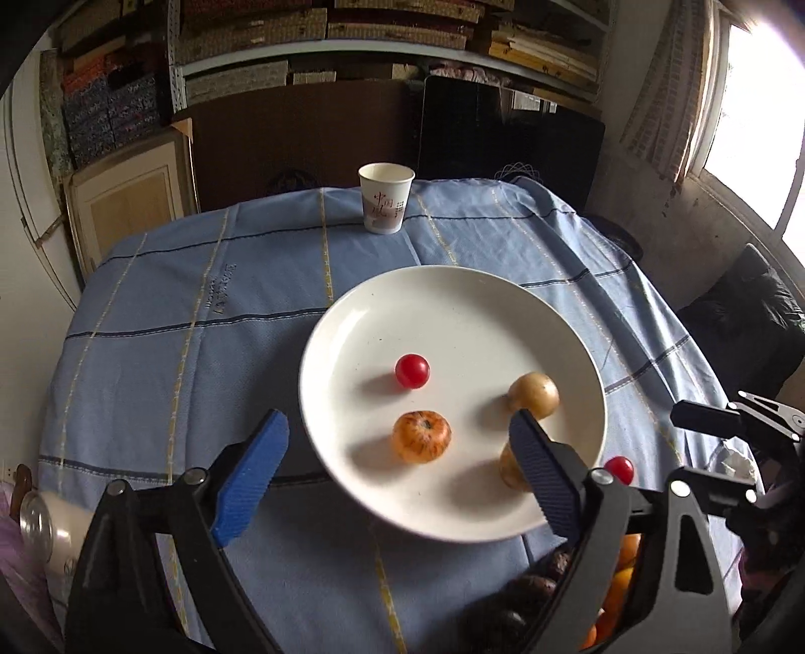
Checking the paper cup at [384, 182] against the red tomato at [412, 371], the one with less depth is the red tomato.
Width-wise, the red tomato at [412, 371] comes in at 1 inch.
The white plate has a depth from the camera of 12 inches.
